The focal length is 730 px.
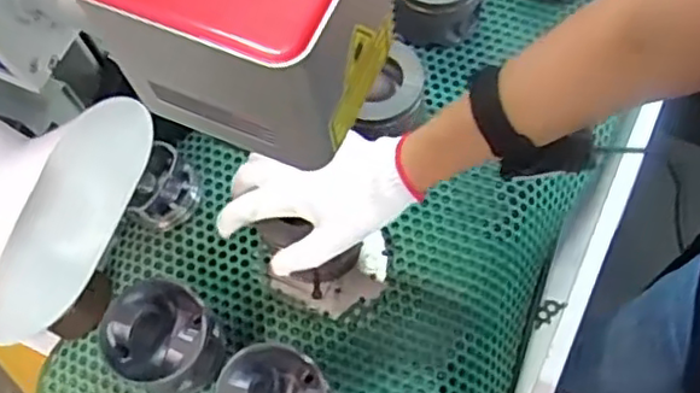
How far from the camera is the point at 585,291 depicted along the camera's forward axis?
71.8cm

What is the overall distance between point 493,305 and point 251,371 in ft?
0.75

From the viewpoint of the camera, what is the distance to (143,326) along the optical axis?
0.62m

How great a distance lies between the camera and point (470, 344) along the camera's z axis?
0.65 metres

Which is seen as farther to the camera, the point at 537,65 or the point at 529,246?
the point at 529,246

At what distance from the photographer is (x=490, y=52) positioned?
2.556ft

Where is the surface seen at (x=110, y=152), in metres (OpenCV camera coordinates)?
(-0.167, -0.030, 0.513)

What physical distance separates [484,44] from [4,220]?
1.669 feet

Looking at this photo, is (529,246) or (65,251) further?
(529,246)

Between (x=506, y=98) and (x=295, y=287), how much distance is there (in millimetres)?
294

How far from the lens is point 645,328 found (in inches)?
27.70

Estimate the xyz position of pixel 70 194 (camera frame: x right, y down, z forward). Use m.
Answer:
(-0.197, -0.001, 0.516)

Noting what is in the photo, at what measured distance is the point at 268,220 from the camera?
58.8 centimetres

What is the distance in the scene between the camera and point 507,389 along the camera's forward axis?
2.254ft

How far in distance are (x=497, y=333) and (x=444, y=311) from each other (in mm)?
56

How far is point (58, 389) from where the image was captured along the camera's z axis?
0.66 metres

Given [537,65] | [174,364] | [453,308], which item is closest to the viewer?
[537,65]

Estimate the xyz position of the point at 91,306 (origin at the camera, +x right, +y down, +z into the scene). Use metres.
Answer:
(-0.245, 0.105, 0.687)

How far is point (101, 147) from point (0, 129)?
7.2 centimetres

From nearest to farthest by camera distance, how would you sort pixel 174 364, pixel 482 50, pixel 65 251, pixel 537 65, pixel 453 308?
pixel 537 65
pixel 65 251
pixel 174 364
pixel 453 308
pixel 482 50

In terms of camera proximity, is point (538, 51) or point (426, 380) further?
point (426, 380)

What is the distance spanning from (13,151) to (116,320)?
18.1cm

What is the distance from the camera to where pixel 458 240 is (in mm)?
681
